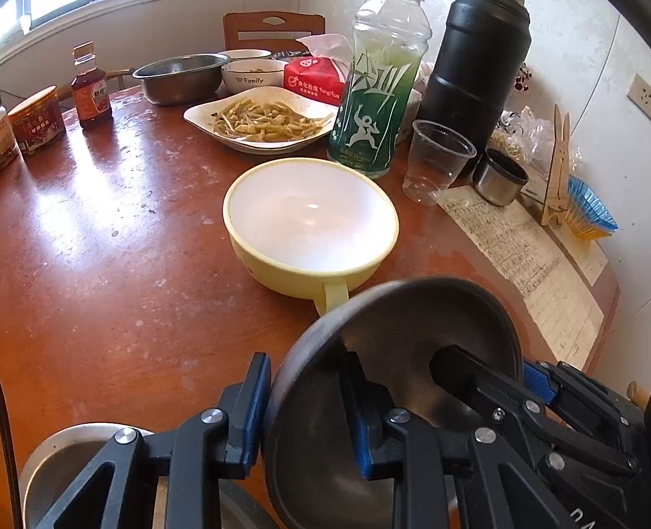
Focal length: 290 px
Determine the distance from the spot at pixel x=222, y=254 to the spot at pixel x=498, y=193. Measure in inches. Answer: 12.6 in
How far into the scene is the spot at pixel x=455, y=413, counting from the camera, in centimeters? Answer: 11.7 cm
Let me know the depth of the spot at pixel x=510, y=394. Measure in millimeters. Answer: 86 mm
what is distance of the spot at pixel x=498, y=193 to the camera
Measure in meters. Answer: 0.307 m
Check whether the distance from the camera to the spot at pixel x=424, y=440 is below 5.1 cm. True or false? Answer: False
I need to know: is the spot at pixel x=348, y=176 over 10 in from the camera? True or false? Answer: False
